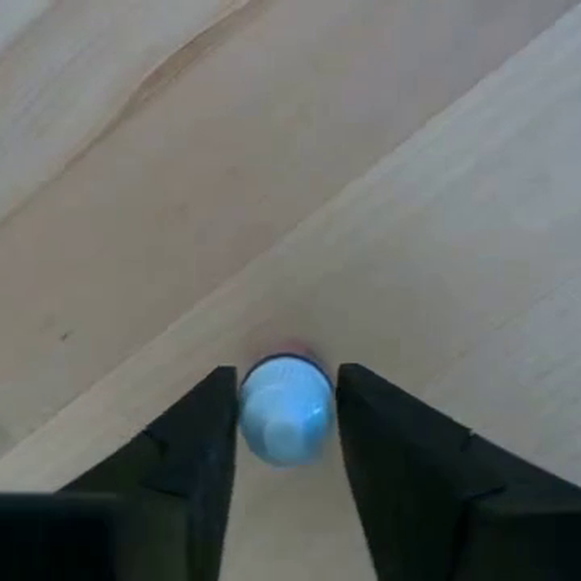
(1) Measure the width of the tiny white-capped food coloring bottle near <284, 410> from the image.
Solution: Around 16mm.
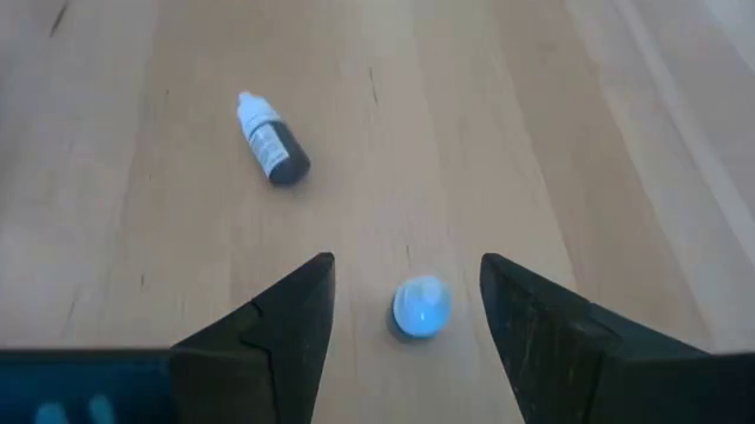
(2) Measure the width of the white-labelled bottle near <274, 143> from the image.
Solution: Around 17mm.
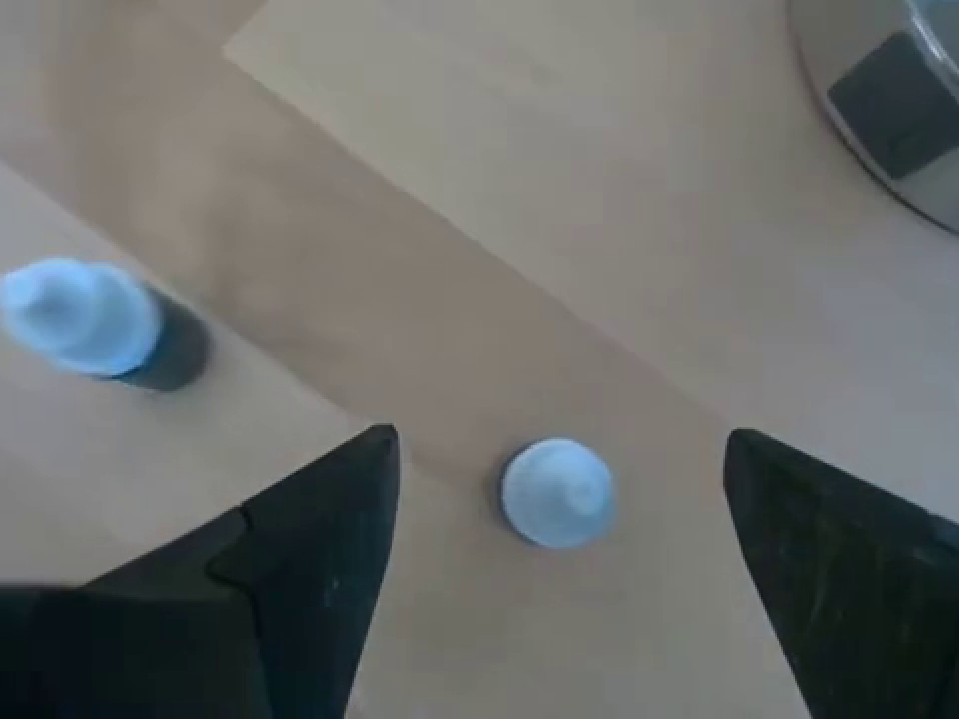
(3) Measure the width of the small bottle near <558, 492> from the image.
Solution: Around 25mm.
